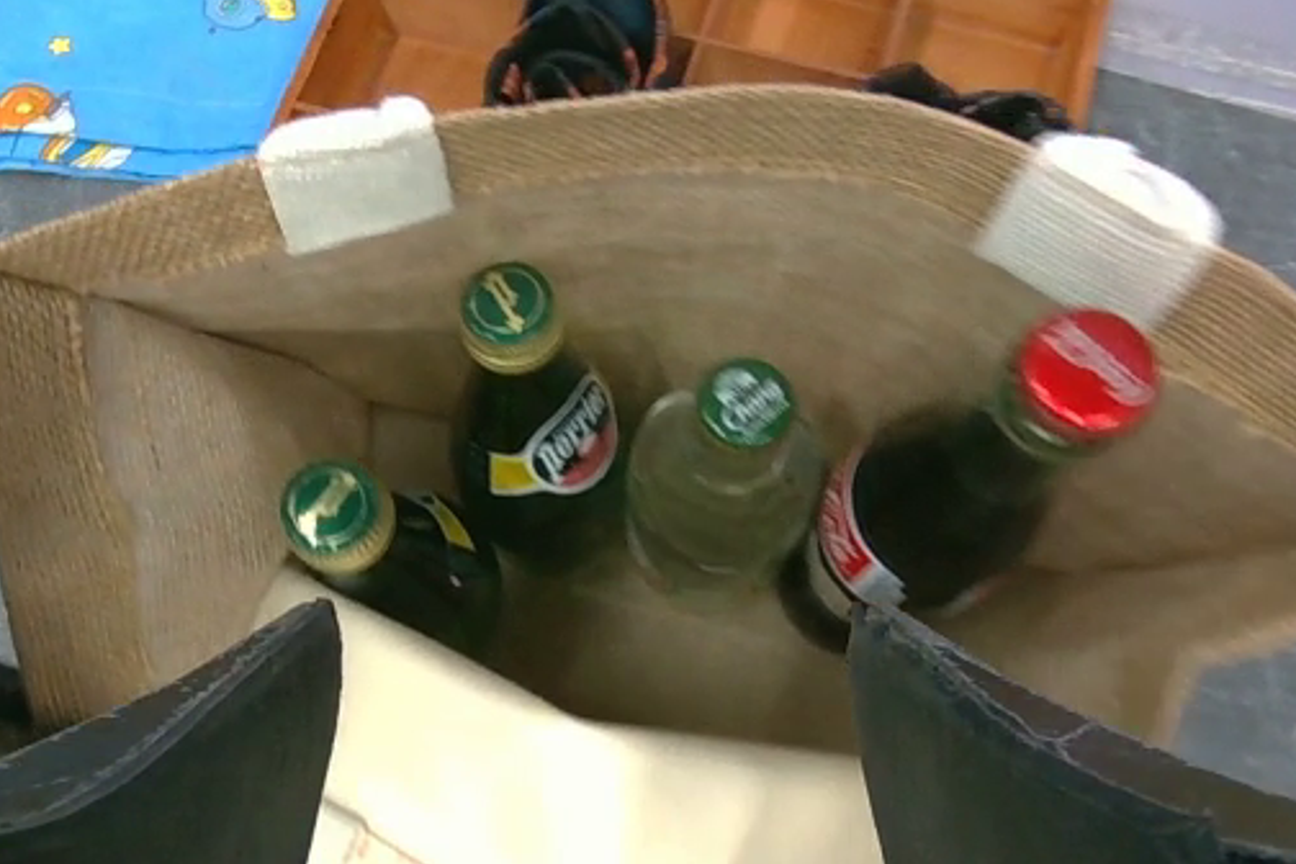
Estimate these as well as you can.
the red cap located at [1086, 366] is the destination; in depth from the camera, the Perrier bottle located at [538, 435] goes closer
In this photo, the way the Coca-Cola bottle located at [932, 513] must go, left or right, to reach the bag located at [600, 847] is left.
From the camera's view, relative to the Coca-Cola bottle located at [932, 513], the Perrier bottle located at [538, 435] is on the left.
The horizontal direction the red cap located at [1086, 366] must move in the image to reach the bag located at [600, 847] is left.
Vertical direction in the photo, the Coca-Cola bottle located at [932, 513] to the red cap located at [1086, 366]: up.
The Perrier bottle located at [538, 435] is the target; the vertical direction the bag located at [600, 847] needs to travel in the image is up.
